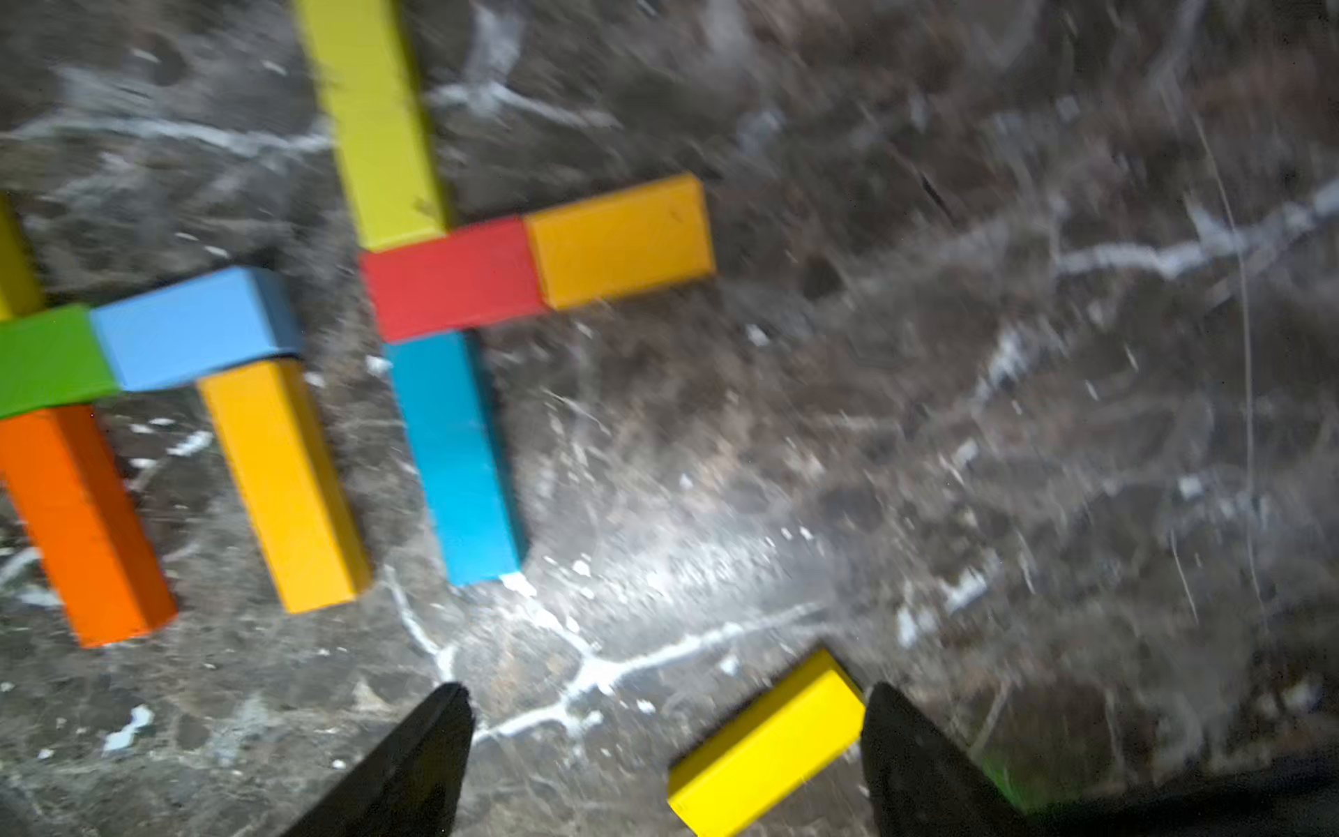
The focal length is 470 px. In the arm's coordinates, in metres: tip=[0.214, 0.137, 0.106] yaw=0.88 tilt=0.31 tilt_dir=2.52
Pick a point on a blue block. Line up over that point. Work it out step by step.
Blue block: pixel (220, 321)
Spot straight below the gripper: (671, 517)
Error right in the picture ≈ -0.163 m
Error up in the picture ≈ 0.073 m
Picture right, in the arm's axes = (cos(yaw), sin(yaw)) = (cos(0.88), sin(0.88)) = (0.637, 0.771)
Picture up, in the arm's axes = (-sin(yaw), cos(yaw)) = (-0.771, 0.637)
Move = error right × picture right + error up × picture up = -0.163 × (0.637, 0.771) + 0.073 × (-0.771, 0.637) = (-0.160, -0.079) m
Target = tip + move = (0.214, 0.137) + (-0.160, -0.079) = (0.054, 0.058) m
Length of the move = √((-0.160)² + (-0.079)²) = 0.178 m
Already lined up (within 0.02 m)? 0.178 ≥ 0.02, so no
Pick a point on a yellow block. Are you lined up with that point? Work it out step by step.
Yellow block: pixel (797, 727)
Spot straight below the gripper: (671, 517)
Error right in the picture ≈ 0.052 m
Error up in the picture ≈ -0.079 m
Picture right, in the arm's axes = (cos(yaw), sin(yaw)) = (cos(0.88), sin(0.88)) = (0.637, 0.771)
Picture up, in the arm's axes = (-sin(yaw), cos(yaw)) = (-0.771, 0.637)
Move = error right × picture right + error up × picture up = 0.052 × (0.637, 0.771) + (-0.079) × (-0.771, 0.637) = (0.094, -0.010) m
Target = tip + move = (0.214, 0.137) + (0.094, -0.010) = (0.308, 0.127) m
Length of the move = √(0.094² + (-0.010)²) = 0.095 m
Lined up (within 0.02 m)? 0.095 ≥ 0.02, so no
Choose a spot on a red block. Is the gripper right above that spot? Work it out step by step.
Red block: pixel (453, 283)
Spot straight below the gripper: (671, 517)
Error right in the picture ≈ -0.079 m
Error up in the picture ≈ 0.086 m
Picture right, in the arm's axes = (cos(yaw), sin(yaw)) = (cos(0.88), sin(0.88)) = (0.637, 0.771)
Picture up, in the arm's axes = (-sin(yaw), cos(yaw)) = (-0.771, 0.637)
Move = error right × picture right + error up × picture up = -0.079 × (0.637, 0.771) + 0.086 × (-0.771, 0.637) = (-0.117, -0.006) m
Target = tip + move = (0.214, 0.137) + (-0.117, -0.006) = (0.097, 0.131) m
Length of the move = √((-0.117)² + (-0.006)²) = 0.117 m
Lined up (within 0.02 m)? 0.117 ≥ 0.02, so no
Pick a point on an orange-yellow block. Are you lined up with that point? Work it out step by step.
Orange-yellow block: pixel (625, 242)
Spot straight below the gripper: (671, 517)
Error right in the picture ≈ -0.017 m
Error up in the picture ≈ 0.099 m
Picture right, in the arm's axes = (cos(yaw), sin(yaw)) = (cos(0.88), sin(0.88)) = (0.637, 0.771)
Picture up, in the arm's axes = (-sin(yaw), cos(yaw)) = (-0.771, 0.637)
Move = error right × picture right + error up × picture up = -0.017 × (0.637, 0.771) + 0.099 × (-0.771, 0.637) = (-0.087, 0.050) m
Target = tip + move = (0.214, 0.137) + (-0.087, 0.050) = (0.127, 0.187) m
Length of the move = √((-0.087)² + 0.050²) = 0.100 m
Lined up (within 0.02 m)? 0.100 ≥ 0.02, so no
